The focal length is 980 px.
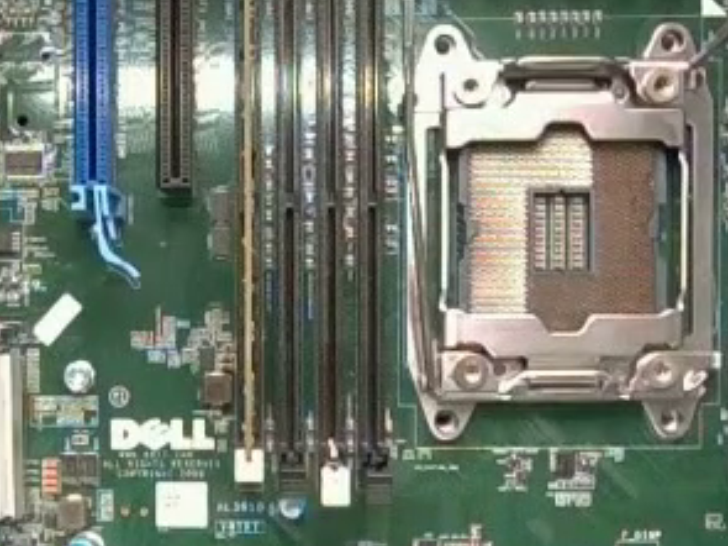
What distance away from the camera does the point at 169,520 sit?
23.9 cm

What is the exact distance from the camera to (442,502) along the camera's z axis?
9.75 inches

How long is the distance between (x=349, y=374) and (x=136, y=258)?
62 mm

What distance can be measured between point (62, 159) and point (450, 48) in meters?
0.10

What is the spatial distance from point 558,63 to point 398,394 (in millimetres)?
90

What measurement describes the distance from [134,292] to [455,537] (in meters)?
0.10

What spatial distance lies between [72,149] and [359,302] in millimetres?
82

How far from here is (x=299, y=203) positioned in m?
0.25

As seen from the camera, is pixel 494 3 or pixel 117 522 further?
pixel 494 3

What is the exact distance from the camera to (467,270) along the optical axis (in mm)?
251

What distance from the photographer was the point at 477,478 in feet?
0.82

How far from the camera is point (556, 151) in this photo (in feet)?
0.84

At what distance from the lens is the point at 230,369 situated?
24.4 centimetres

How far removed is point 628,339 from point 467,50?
0.270 feet

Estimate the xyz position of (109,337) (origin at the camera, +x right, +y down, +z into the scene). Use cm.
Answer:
(-6.5, 1.6, 24.3)

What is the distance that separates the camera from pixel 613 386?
25.1 centimetres

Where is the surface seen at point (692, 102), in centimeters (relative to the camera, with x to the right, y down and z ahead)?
(8.0, -4.1, 26.3)

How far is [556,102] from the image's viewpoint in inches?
10.03

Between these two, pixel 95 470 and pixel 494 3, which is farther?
pixel 494 3

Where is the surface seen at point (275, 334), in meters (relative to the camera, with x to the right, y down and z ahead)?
(-0.022, 0.016, 0.244)
